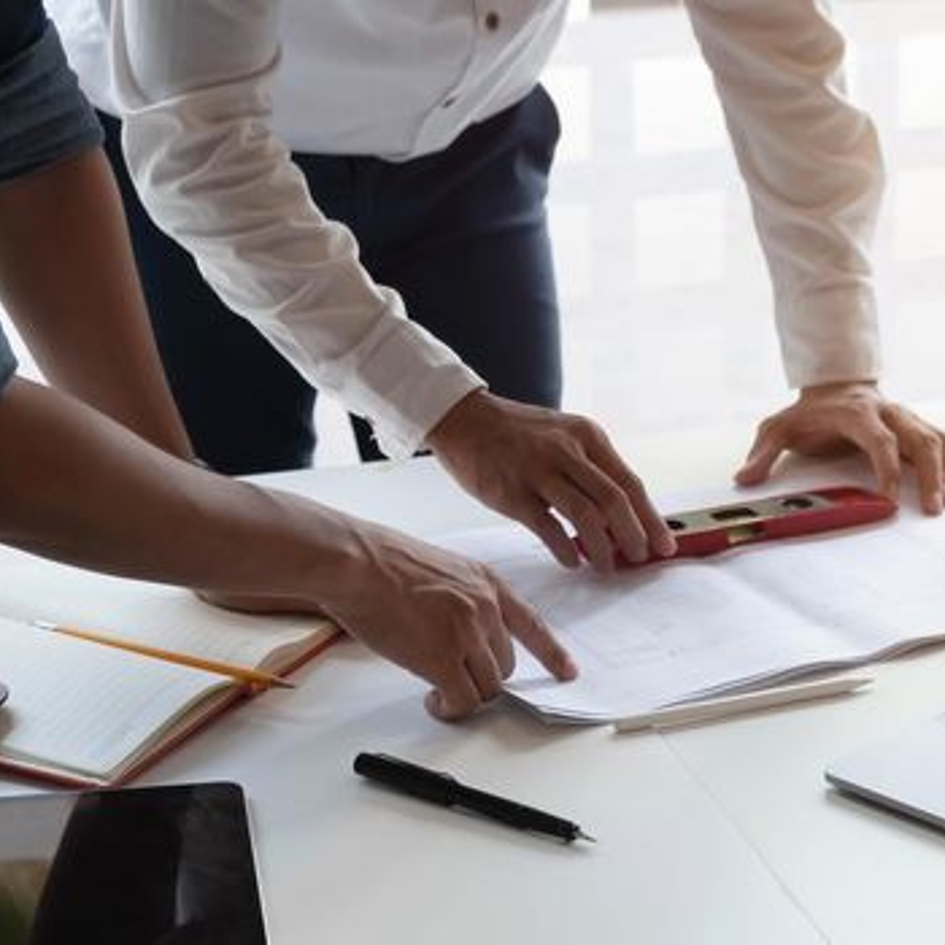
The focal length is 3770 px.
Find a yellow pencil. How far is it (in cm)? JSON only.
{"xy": [174, 657], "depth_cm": 228.1}
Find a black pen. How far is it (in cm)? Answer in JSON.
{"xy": [460, 795], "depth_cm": 212.0}
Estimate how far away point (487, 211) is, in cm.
289.4
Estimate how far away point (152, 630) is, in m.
2.320
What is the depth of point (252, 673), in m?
2.255
